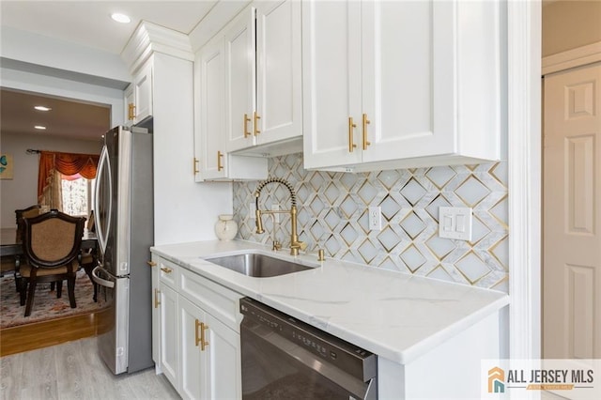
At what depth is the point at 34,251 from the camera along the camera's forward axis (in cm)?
349

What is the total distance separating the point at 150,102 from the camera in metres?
2.41

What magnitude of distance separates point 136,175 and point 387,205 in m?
1.68

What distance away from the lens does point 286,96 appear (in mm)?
1607

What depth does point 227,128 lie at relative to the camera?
82.0 inches

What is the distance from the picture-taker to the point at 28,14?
2150mm

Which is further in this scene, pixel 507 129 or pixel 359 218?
pixel 359 218

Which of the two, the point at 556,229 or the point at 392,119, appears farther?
the point at 556,229

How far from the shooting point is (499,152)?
1.13 m

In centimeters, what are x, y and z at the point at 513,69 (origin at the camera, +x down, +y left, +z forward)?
(-43, -70, 109)

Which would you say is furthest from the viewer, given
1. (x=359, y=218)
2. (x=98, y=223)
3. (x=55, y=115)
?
(x=55, y=115)

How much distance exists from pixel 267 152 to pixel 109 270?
1366mm

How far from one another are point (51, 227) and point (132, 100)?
187cm

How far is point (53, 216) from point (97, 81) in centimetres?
171

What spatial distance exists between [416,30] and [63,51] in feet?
8.88

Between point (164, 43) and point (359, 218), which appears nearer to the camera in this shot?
point (359, 218)

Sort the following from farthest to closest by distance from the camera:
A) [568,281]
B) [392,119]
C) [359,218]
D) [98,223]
1. [98,223]
2. [568,281]
3. [359,218]
4. [392,119]

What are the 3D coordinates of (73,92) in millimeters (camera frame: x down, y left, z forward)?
(-923, 1947, 2822)

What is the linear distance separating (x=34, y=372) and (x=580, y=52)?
4.19 m

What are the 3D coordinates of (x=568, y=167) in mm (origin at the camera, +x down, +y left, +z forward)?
(-200, -1657, 2031)

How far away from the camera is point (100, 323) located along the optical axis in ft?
8.10

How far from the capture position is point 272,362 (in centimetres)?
111

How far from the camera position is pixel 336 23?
4.29 feet
